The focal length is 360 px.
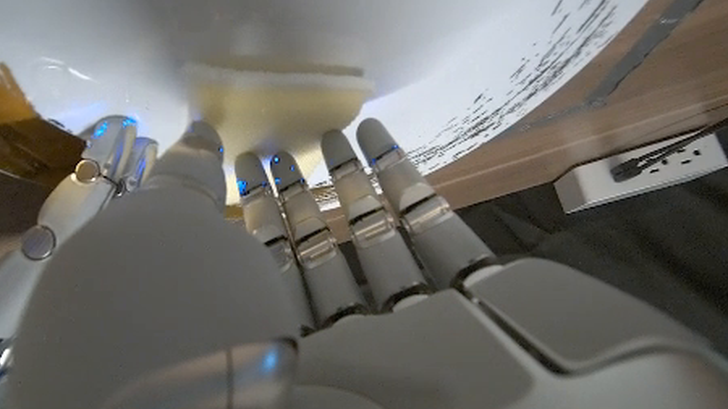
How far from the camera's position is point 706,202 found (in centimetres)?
54.3

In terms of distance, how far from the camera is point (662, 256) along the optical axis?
53.9cm

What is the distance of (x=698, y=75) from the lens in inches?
12.59

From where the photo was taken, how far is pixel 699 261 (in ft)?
1.74

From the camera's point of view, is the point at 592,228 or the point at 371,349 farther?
the point at 592,228

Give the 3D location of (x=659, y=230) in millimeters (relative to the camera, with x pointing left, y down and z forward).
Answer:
(-376, 34, 547)

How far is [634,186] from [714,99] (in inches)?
4.81

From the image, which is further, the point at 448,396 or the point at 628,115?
the point at 628,115

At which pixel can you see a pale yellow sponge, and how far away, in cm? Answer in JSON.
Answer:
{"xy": [275, 88], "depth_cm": 13.6}

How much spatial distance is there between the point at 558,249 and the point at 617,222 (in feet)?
0.26

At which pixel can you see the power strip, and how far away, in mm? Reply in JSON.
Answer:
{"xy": [639, 170], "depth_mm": 471}

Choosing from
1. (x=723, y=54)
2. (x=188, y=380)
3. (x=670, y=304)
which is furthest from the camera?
(x=670, y=304)

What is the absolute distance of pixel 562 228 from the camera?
1.821 ft

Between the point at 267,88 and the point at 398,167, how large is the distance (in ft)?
0.19

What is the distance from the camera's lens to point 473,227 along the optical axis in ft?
1.86

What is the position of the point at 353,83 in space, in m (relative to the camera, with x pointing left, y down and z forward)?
(0.006, -0.045, 0.150)

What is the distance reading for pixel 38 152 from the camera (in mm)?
137

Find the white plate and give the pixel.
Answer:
(437, 8)

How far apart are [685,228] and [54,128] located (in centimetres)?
67.3

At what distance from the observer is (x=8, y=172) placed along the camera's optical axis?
0.446 feet
